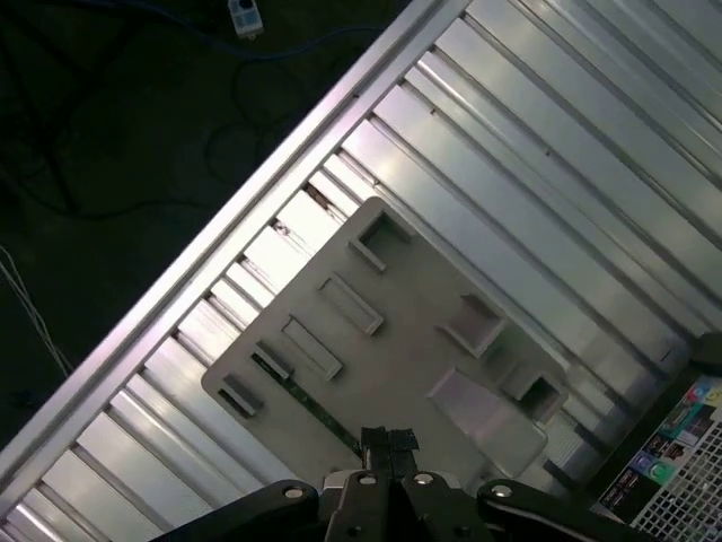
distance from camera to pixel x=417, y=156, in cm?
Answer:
37.3 centimetres.
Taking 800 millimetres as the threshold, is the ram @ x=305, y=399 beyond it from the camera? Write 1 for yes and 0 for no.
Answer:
0
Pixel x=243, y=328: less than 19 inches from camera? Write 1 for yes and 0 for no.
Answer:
1
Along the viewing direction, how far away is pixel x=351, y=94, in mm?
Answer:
371 millimetres or so.
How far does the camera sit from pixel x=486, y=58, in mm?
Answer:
About 376 millimetres from the camera.
